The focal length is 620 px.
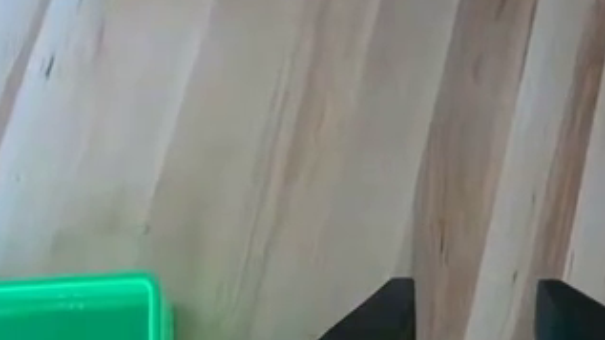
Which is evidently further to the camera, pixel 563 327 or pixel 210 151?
pixel 210 151

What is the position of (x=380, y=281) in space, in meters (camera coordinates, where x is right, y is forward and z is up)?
(0.041, 0.322, -0.059)

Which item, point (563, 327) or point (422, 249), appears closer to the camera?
point (563, 327)

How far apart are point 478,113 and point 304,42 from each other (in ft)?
0.338

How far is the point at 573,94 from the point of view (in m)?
0.321

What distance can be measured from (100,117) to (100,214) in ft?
0.174

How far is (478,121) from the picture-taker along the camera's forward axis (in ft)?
1.074

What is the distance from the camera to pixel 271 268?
0.333 meters

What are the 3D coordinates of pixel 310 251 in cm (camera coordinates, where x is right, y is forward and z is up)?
(0.5, 33.1, -4.3)

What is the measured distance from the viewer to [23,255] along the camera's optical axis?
1.169 ft

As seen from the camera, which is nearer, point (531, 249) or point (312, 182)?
point (531, 249)

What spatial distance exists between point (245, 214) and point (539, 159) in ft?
0.526

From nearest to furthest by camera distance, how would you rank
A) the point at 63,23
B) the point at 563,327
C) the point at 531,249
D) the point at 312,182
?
the point at 563,327 → the point at 531,249 → the point at 312,182 → the point at 63,23

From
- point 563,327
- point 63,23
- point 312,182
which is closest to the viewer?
point 563,327

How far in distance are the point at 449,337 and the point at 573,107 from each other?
14.2cm

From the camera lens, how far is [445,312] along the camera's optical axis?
314 millimetres

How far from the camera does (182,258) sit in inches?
13.47

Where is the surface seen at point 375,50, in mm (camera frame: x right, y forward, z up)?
(41, 344, 66)

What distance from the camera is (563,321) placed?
0.267 ft

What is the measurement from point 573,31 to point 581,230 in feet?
0.365

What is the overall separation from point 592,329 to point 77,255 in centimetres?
31.6

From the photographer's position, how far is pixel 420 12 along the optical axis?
343mm

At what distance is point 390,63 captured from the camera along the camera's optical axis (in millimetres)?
341
